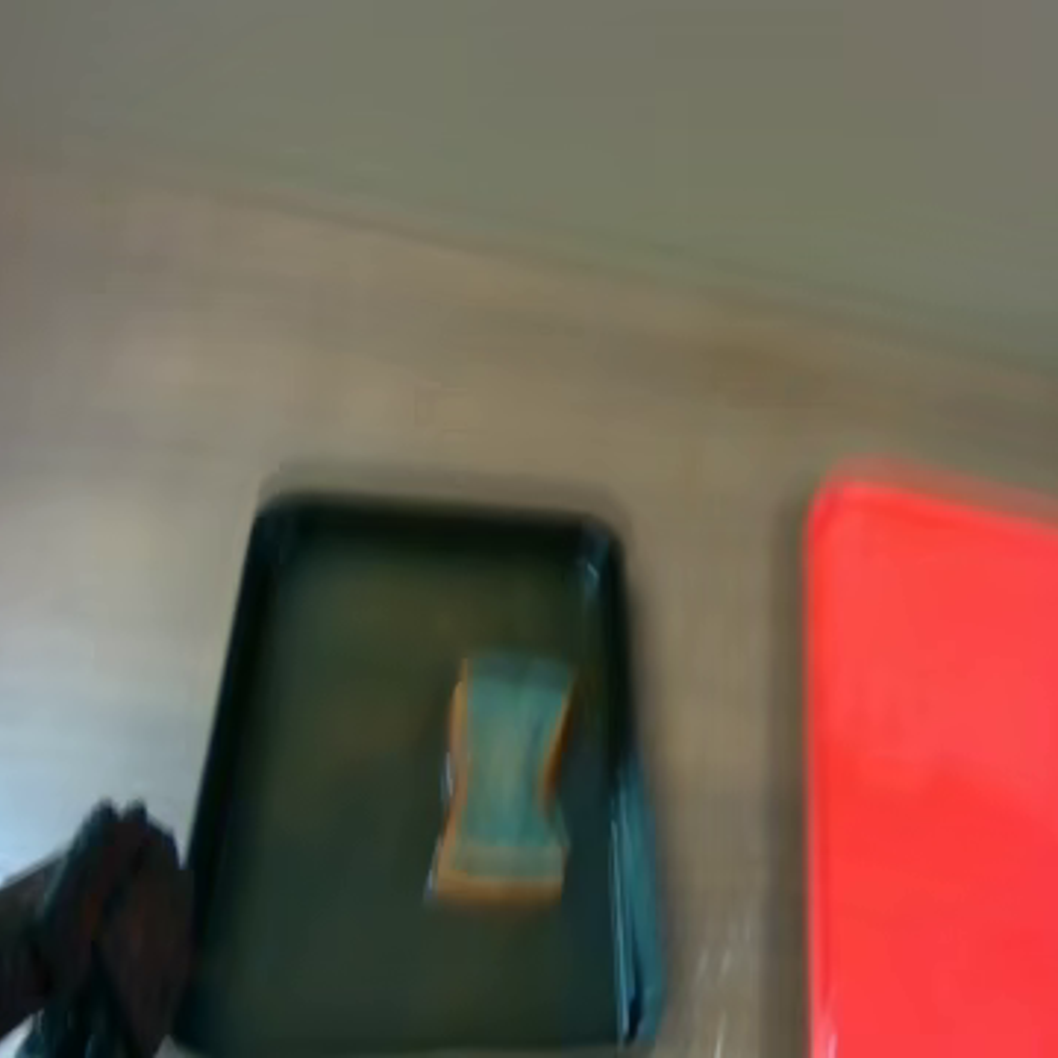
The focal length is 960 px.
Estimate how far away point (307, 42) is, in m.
0.568
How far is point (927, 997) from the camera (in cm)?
43.3
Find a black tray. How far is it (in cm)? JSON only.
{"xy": [351, 968], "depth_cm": 38.1}
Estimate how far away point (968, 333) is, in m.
0.750
